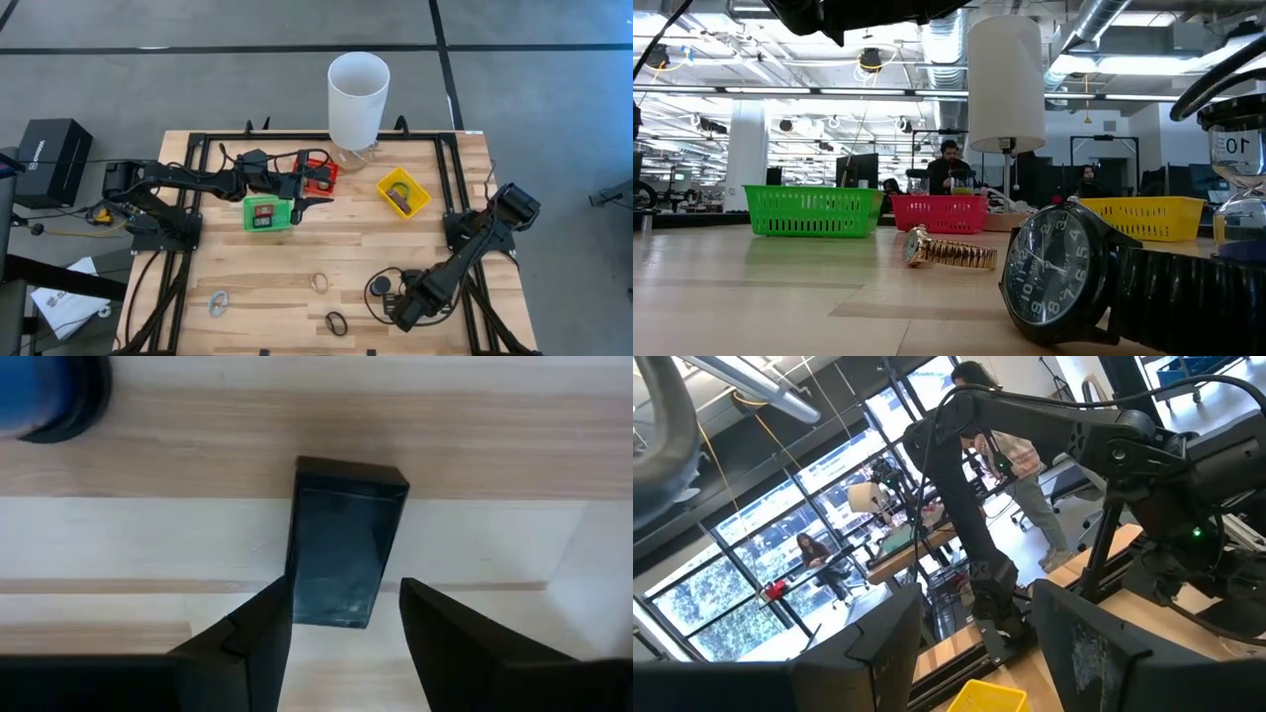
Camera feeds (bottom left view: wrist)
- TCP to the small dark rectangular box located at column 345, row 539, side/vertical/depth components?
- Go 1 millimetre left, 18 millimetres up and 1 millimetre forward.
